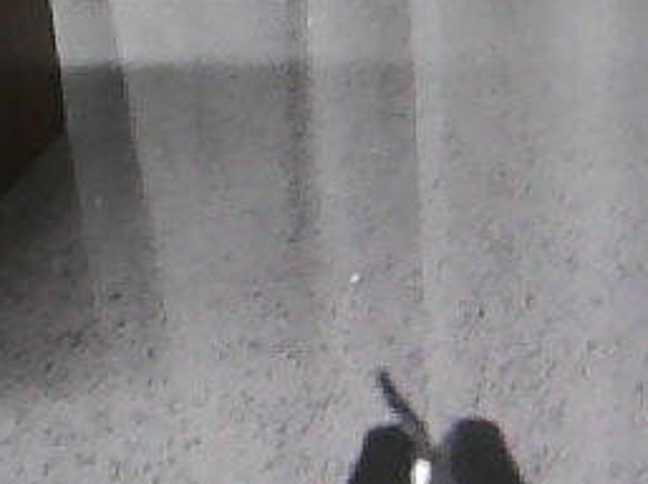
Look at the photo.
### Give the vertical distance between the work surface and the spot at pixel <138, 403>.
Its height is 0.0 centimetres.

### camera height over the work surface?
It's 17.1 centimetres up.

